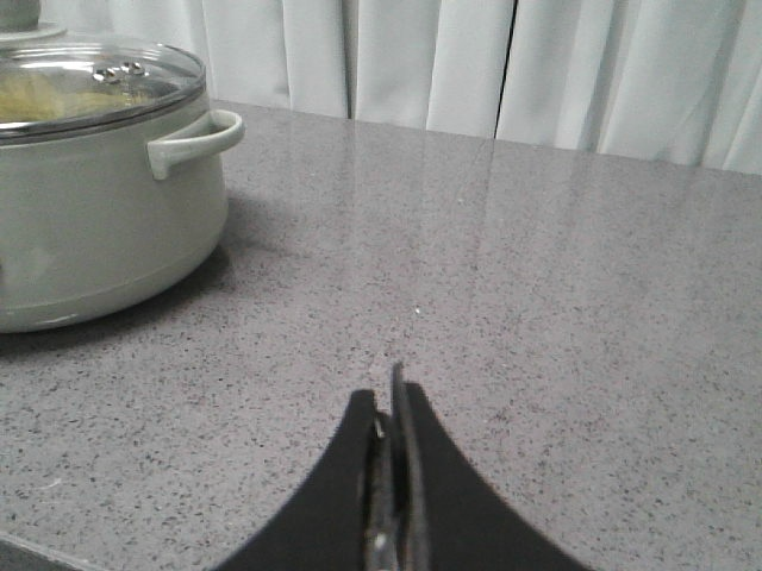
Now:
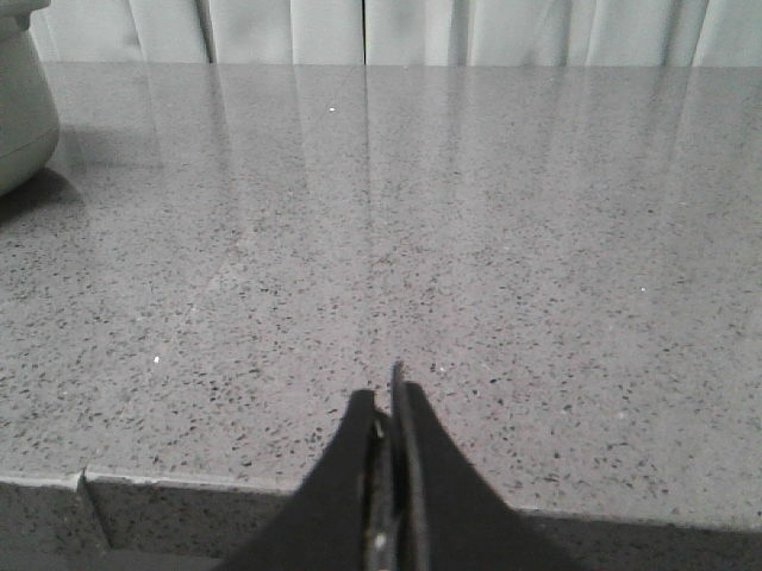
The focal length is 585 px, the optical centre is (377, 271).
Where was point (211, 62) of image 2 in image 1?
[350, 117]
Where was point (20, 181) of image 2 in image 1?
[194, 270]
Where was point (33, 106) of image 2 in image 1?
[213, 208]
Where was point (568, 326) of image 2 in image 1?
[670, 537]
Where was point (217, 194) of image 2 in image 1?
[353, 301]
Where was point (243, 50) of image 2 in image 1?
[381, 111]
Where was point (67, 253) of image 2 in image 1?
[229, 356]
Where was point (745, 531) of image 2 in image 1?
out of view
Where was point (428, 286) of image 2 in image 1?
[540, 457]
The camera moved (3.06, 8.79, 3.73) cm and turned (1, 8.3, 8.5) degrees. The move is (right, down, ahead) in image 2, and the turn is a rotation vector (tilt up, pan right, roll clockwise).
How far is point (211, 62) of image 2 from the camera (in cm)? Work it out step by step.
Same point in image 1: (350, 117)
Lens distortion: small
Without the rotation = (350, 117) rotated by (-1, -8.3, -8.5) degrees = (242, 137)
Disparity in y = 137 - 62 = 75 px
Pixels from centre = 137 - 271 = -134 px
Depth = (focal length · move down - pixels from centre · move ahead) / disparity = (585 · 8.79 - (-134) · 3.73) / 75 = (5142.15 - (-499.82)) / 75 = 5641.97 / 75 = 75.2 cm
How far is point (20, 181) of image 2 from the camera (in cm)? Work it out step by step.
Same point in image 1: (194, 270)
Lens distortion: small
Without the rotation = (194, 270) rotated by (-1, -8.3, -8.5) degrees = (99, 316)
Disparity in y = 316 - 181 = 135 px
Pixels from centre = 316 - 271 = 45 px
Depth = (focal length · move down - pixels from centre · move ahead) / disparity = (585 · 8.79 - 45 · 3.73) / 135 = (5142.15 - 167.85) / 135 = 4974.3 / 135 = 36.8 cm
